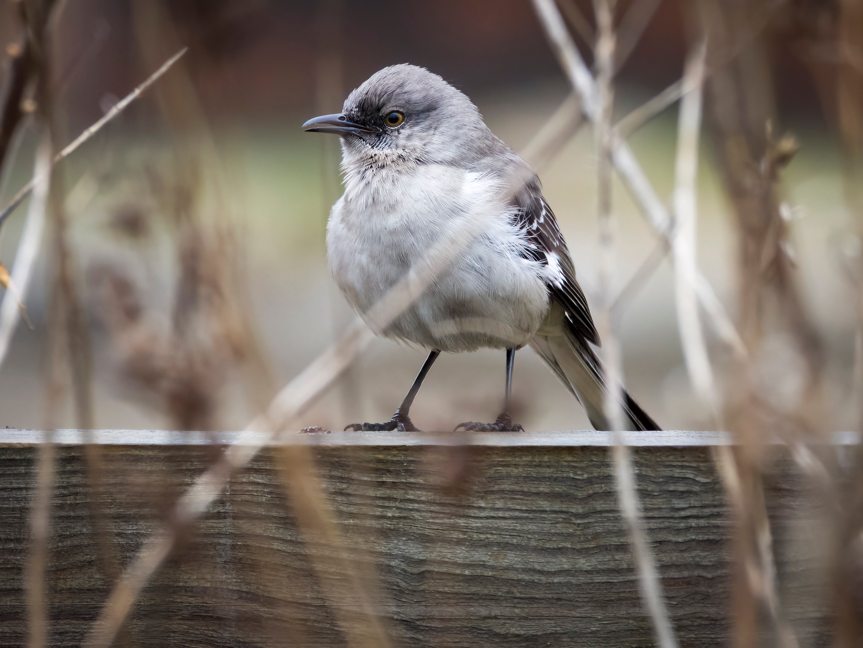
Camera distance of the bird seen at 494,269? 32.9 centimeters.
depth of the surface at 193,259 19.6 centimeters.
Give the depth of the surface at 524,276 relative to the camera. 34.1 centimeters.
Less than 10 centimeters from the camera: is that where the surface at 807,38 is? No.
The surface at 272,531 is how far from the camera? 25.3 centimeters.
